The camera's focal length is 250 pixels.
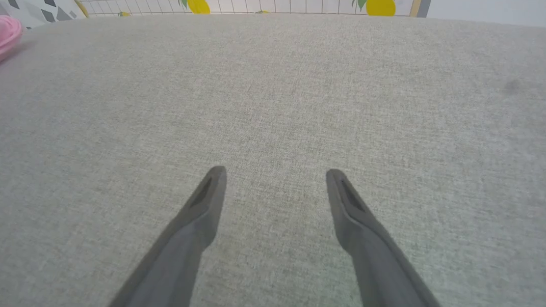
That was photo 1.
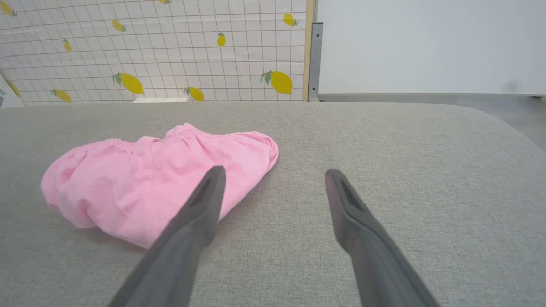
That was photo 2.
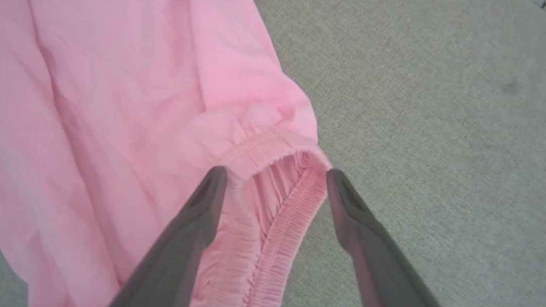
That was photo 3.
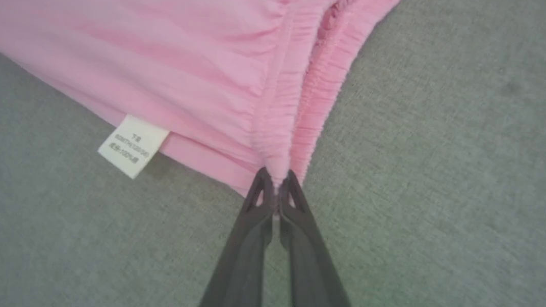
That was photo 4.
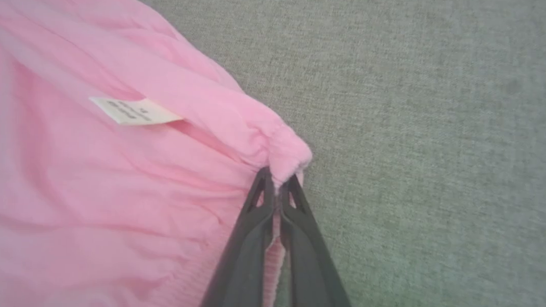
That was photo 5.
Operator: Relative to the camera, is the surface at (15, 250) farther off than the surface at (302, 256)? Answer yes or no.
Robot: yes
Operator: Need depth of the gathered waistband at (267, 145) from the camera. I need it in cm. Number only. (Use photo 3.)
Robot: 12
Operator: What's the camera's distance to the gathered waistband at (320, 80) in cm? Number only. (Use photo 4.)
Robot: 12
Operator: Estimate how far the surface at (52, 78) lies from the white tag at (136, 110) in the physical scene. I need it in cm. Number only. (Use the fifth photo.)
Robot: 7
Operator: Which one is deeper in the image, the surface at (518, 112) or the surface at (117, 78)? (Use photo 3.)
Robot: surface at (518, 112)
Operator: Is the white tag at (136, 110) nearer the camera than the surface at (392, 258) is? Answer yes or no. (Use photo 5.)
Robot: no
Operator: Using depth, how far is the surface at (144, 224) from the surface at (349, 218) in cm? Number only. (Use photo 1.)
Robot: 10
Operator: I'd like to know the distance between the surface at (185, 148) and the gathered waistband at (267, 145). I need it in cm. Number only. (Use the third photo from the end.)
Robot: 4
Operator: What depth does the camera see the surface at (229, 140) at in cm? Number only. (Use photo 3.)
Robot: 12
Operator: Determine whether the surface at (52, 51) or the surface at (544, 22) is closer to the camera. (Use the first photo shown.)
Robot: surface at (52, 51)
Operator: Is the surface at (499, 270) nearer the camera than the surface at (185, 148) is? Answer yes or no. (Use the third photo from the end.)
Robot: no
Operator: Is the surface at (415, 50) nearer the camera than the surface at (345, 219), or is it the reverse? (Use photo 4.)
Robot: surface at (345, 219)
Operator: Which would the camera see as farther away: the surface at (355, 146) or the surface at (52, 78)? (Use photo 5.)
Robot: surface at (52, 78)
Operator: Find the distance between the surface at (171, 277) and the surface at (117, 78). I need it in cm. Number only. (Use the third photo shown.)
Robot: 13
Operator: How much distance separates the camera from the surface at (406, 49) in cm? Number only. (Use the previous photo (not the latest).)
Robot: 13
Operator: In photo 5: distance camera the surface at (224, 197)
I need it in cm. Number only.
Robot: 11
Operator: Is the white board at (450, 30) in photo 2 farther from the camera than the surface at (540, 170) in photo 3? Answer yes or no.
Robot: yes
